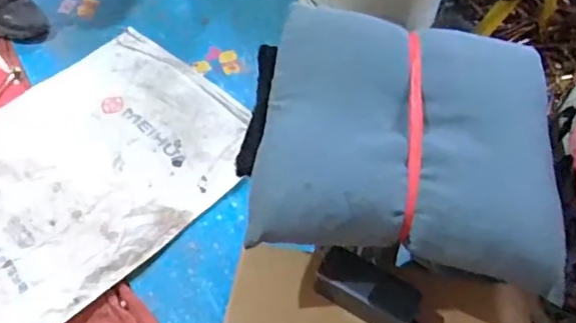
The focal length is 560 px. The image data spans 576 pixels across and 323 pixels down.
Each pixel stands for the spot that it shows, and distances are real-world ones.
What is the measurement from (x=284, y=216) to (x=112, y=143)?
2.017 ft

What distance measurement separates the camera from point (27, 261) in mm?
978

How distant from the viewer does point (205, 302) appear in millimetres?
943

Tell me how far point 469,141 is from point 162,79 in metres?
0.777

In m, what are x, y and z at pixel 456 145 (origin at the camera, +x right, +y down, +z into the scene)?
(0.203, -0.019, 0.681)

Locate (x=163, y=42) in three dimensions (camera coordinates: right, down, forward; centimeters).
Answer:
(-29.9, -28.7, 135.8)

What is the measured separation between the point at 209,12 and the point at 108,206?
59.0cm

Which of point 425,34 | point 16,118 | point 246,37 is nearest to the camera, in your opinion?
point 425,34

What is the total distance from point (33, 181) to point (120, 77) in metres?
0.306

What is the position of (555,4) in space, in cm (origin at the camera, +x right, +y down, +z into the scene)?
(58.6, -34.5, 123.2)

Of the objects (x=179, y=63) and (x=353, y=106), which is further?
(x=179, y=63)

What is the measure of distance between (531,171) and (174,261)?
1.996 ft

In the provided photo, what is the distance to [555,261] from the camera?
640 millimetres

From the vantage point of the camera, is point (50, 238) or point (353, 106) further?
point (50, 238)

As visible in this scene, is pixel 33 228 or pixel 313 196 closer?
pixel 313 196

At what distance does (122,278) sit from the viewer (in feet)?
3.135

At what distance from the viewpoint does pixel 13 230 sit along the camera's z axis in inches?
40.02

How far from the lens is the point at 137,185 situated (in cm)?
108.4

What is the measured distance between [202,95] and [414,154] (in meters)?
0.663

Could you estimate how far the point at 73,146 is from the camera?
1136 mm

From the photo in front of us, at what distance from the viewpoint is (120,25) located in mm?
1369

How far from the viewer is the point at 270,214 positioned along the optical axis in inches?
25.67

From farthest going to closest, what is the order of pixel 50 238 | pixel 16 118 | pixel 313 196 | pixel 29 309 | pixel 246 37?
pixel 246 37
pixel 16 118
pixel 50 238
pixel 29 309
pixel 313 196
